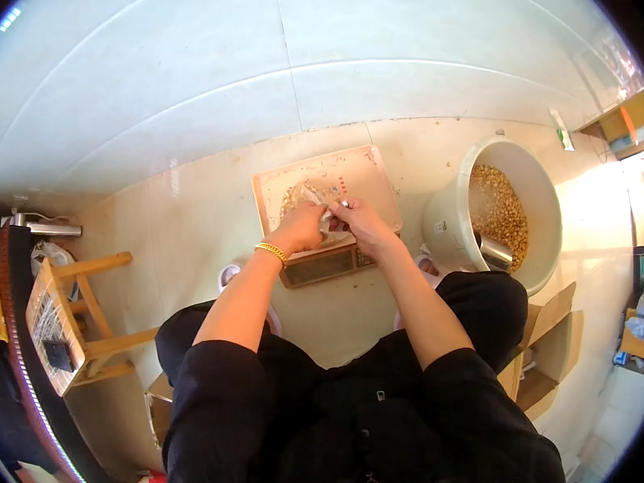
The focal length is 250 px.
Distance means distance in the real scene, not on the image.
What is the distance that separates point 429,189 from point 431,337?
1.794 ft

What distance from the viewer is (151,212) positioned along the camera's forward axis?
72.8 centimetres

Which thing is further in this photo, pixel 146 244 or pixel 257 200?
pixel 146 244

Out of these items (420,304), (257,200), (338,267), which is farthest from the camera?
(338,267)

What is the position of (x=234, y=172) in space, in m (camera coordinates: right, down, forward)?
(-0.271, -0.218, 0.728)

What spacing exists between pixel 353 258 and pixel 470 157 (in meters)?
0.388

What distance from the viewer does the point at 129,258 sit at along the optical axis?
25.44 inches

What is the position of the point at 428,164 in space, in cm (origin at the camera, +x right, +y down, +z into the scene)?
(34.5, -24.7, 72.2)

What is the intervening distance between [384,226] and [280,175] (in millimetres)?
326

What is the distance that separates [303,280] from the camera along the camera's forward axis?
0.676 m

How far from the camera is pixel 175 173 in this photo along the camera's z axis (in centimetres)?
73.6

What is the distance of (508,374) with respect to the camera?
0.351m

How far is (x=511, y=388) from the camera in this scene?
1.146ft

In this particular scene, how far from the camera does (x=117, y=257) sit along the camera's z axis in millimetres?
629

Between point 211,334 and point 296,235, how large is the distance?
0.592 feet

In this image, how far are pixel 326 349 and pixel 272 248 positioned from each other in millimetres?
501

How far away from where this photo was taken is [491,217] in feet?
1.766

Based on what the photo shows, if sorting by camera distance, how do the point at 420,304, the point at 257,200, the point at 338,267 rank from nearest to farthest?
the point at 420,304 → the point at 257,200 → the point at 338,267

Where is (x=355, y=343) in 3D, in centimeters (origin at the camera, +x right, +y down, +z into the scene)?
(10.2, 30.1, 69.4)

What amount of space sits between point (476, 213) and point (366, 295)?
379 millimetres

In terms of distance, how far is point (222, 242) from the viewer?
0.711 m

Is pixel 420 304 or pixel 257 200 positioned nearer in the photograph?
pixel 420 304
